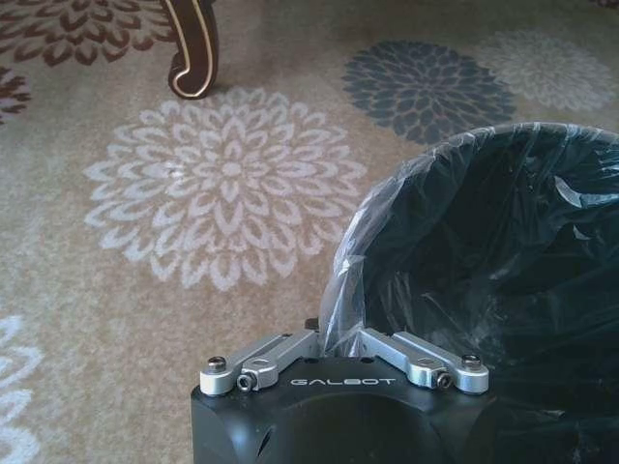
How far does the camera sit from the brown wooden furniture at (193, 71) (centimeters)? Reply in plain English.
Seen from the camera, the brown wooden furniture at (193, 71) lies at a depth of 68 centimetres.
